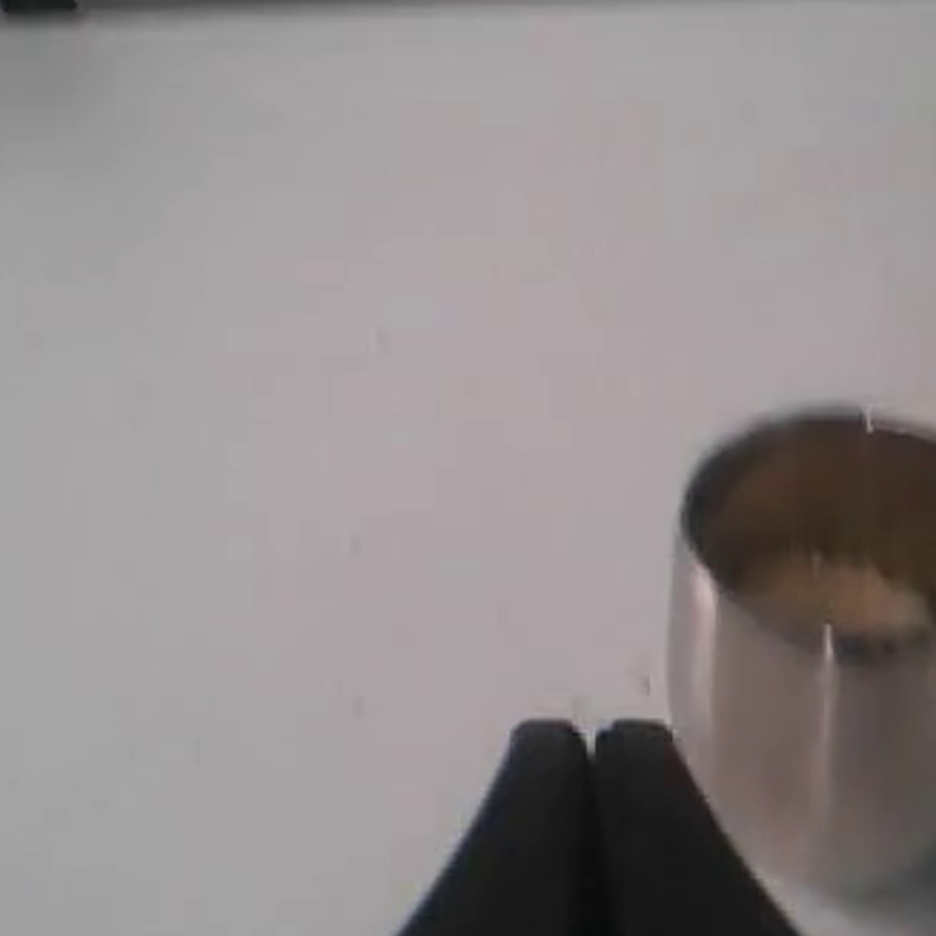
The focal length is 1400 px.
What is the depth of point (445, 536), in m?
0.386
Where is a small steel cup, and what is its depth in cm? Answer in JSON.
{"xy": [842, 754], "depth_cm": 25.5}
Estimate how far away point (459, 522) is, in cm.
39.1
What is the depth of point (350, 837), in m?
0.308
